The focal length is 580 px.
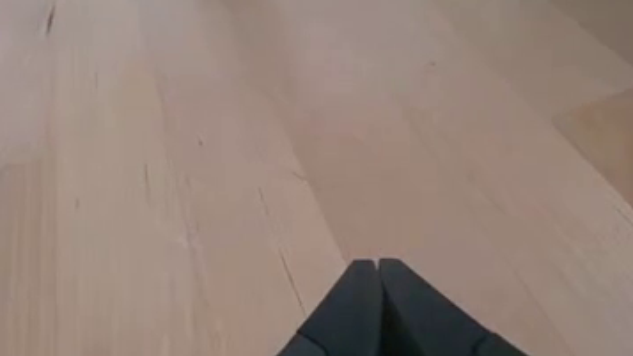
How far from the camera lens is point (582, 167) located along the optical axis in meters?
0.199

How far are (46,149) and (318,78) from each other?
0.401ft

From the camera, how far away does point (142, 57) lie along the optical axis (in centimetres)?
29.3

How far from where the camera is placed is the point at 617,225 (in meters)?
0.180

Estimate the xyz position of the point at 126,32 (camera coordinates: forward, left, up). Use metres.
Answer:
(0.314, 0.102, 0.078)

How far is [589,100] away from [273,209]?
0.130 meters

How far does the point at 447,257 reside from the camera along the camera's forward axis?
0.593 feet

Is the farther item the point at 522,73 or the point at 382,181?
the point at 522,73

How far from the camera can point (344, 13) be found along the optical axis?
29.7cm

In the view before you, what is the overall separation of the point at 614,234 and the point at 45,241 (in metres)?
0.196

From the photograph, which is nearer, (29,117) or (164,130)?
(164,130)

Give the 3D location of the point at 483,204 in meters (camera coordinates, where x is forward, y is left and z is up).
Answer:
(0.194, -0.056, -0.009)

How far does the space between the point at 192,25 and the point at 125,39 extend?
3.7 centimetres

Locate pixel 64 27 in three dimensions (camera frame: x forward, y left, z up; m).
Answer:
(0.329, 0.143, 0.085)

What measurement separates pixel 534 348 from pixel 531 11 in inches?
6.99

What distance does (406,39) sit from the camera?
0.891ft

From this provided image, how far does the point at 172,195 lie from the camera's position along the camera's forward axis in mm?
218

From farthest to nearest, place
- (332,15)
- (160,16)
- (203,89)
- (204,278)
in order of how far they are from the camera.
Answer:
(160,16)
(332,15)
(203,89)
(204,278)

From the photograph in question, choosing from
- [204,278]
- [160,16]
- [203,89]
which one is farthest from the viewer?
[160,16]

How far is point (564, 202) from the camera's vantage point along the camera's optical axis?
19.0 centimetres

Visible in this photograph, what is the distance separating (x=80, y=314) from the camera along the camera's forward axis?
0.185 m

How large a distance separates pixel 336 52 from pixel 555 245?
139 millimetres

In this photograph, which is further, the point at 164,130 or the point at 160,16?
the point at 160,16
